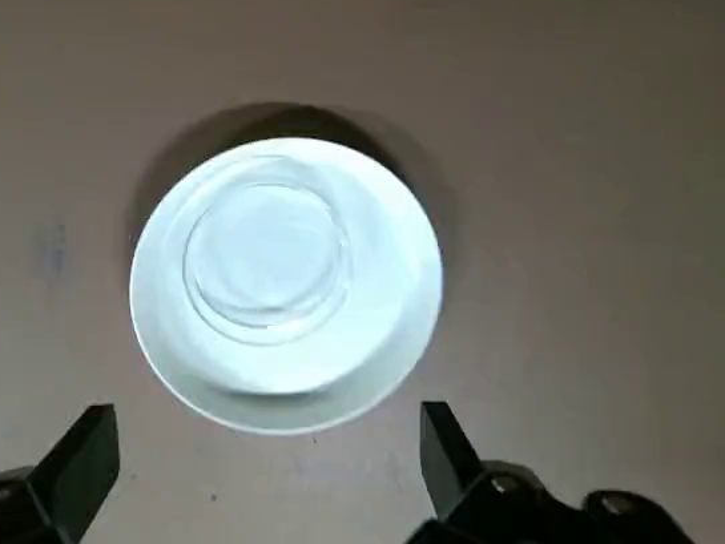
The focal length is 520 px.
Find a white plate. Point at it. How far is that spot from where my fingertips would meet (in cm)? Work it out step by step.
Where the fingertips would meet: at (272, 407), depth ≈ 15.6 cm
White plate: at (286, 272), depth ≈ 31.7 cm
Forward = object depth − fingertip depth = 31.7 − 15.6 = 16.1 cm
Right of the fingertips ≈ 0.0 cm
Down from the fingertips ≈ -2.7 cm
Straight-line distance = √(forward² + right² + down²) = √(16.1² + 0.0² + (-2.7)²) = 16.3 cm
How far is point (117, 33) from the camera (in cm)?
27.5
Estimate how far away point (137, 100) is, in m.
0.285
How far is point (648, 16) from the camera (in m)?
0.308
